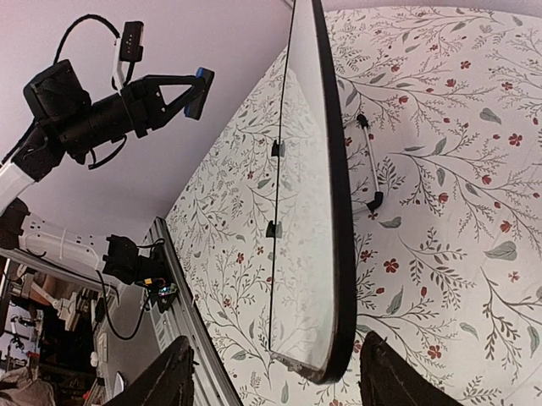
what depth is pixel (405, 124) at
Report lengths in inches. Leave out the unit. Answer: 13.6
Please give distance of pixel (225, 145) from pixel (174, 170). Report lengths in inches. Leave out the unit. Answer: 7.1
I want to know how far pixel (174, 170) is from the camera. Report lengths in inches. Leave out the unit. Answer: 29.7
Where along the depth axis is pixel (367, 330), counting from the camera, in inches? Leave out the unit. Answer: 10.8
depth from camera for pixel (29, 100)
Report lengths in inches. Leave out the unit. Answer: 9.7
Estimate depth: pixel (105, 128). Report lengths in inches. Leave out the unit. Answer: 12.5
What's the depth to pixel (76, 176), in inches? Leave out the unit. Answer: 24.5
